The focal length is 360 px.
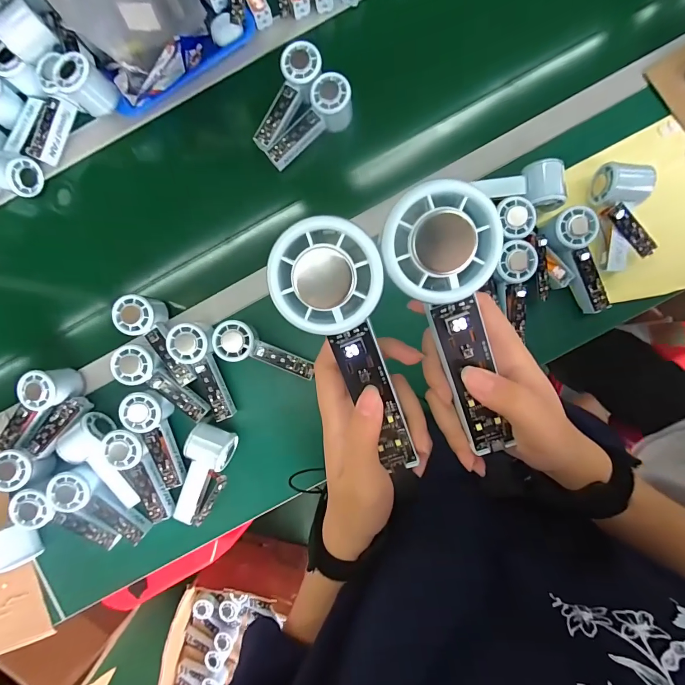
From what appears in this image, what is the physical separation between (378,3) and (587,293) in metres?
0.578

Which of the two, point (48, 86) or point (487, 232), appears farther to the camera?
point (48, 86)

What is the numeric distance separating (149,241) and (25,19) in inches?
34.35

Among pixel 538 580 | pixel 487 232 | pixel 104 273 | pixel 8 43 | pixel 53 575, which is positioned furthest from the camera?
pixel 104 273

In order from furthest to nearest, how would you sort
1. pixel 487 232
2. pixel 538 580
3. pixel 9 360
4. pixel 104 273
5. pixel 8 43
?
pixel 104 273 → pixel 9 360 → pixel 8 43 → pixel 538 580 → pixel 487 232

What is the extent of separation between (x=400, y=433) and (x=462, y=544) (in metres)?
0.109

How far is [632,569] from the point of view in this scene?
22.8 cm

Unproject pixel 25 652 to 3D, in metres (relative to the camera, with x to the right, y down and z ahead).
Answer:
(-0.795, 0.777, 0.901)

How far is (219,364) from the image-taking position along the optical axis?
552mm

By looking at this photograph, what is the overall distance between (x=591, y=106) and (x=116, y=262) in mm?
1328

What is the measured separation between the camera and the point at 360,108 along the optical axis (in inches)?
26.11

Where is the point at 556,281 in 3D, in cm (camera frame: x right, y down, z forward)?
(30.9, -8.8, 51.9)

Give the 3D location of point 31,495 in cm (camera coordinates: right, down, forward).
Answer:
(-44.7, 22.0, 51.6)

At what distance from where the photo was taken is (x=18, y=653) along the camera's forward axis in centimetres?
88.7

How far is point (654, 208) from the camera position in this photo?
53.3 cm

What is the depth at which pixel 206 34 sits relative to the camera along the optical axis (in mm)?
555

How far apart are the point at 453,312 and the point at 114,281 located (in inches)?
52.74

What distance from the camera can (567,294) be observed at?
539 mm

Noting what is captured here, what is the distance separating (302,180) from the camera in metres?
0.710

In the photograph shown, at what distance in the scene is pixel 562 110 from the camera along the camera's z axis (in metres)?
0.583

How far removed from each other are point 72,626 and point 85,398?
0.876 metres

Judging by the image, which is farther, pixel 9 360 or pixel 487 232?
pixel 9 360
